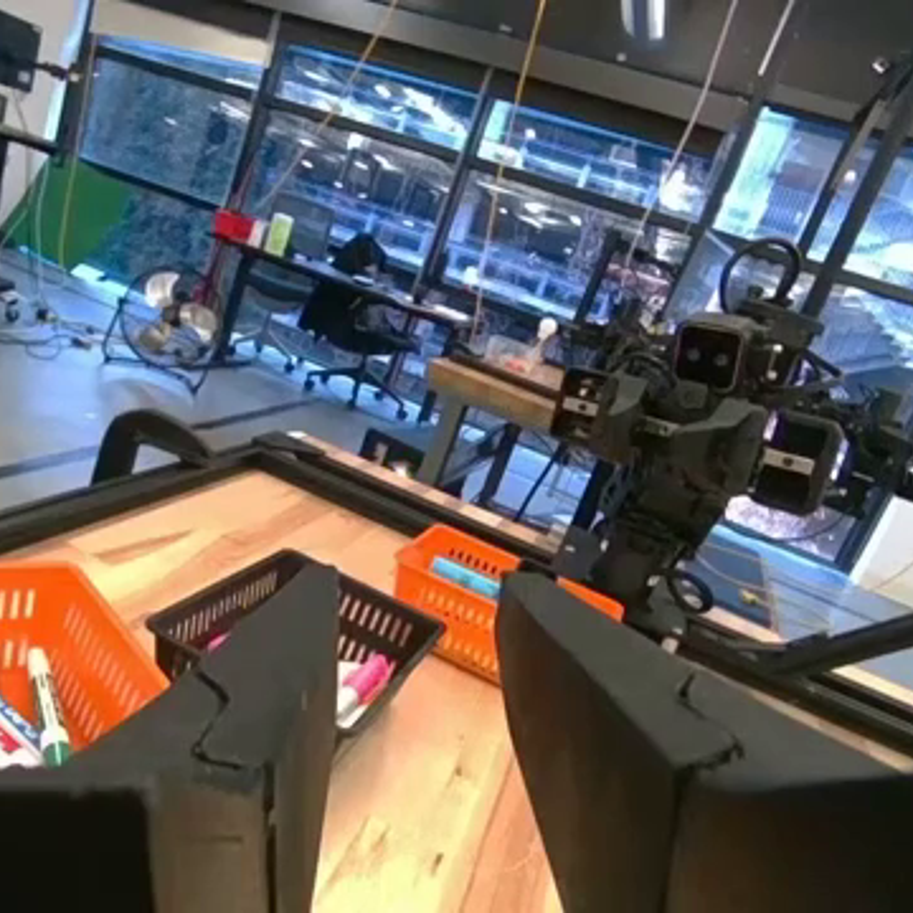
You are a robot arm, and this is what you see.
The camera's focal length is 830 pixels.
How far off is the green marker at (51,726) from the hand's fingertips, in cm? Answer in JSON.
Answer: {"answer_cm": 27}
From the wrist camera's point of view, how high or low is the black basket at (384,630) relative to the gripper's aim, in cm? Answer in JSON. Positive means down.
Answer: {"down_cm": 21}
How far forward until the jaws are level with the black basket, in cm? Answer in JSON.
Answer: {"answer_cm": 33}
